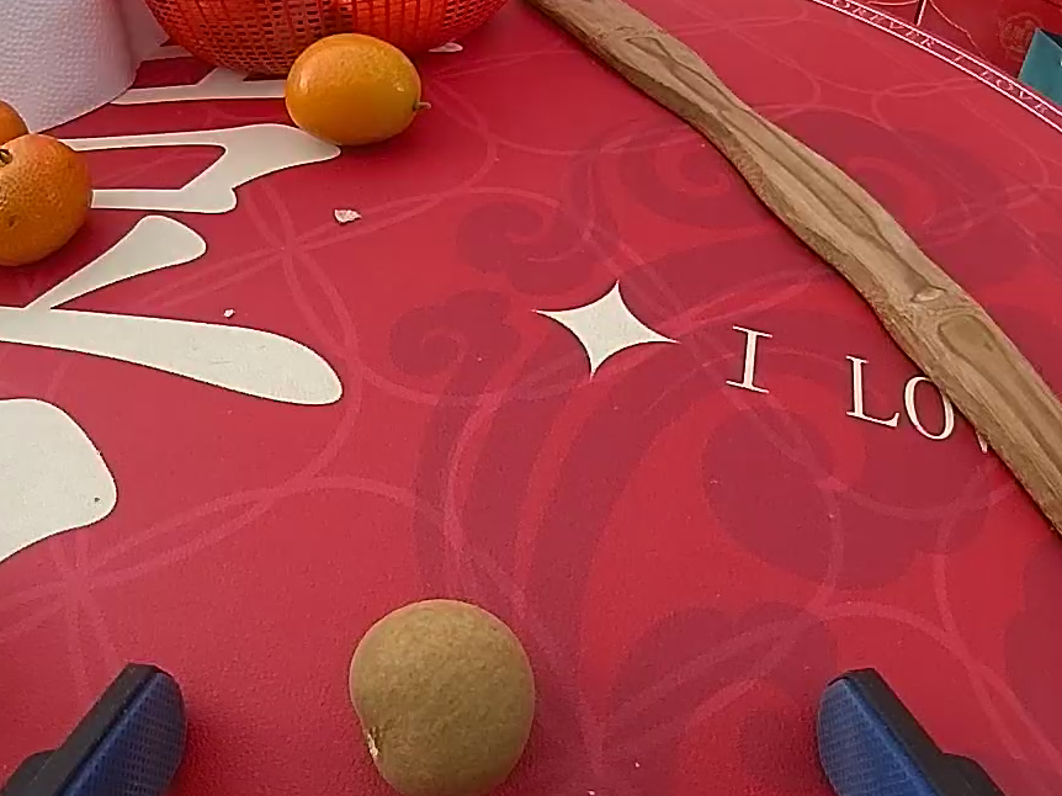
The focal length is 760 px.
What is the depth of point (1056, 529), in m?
0.128
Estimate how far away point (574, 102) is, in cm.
21.9
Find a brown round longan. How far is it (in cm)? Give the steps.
Position in the image: (440, 699)
Opposite edges: (362, 728), (533, 673)
Span in pixels = √((533 - 362)² + (728 - 673)²) = 180 px
Real span ≈ 2.4 cm
Depth = focal length · real span / span in pixels = 760 · 2.4 / 180 = 10.1 cm
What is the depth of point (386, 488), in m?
0.137
